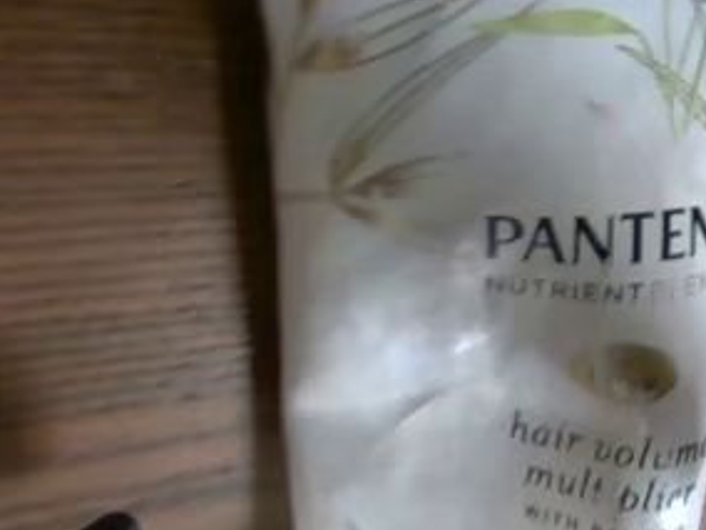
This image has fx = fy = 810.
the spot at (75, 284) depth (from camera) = 10.1 centimeters
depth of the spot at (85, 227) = 9.9 centimeters
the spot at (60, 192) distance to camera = 9.6 centimeters
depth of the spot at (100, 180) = 9.7 centimeters
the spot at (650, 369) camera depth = 8.9 centimeters
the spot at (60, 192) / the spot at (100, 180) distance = 0.4 centimeters
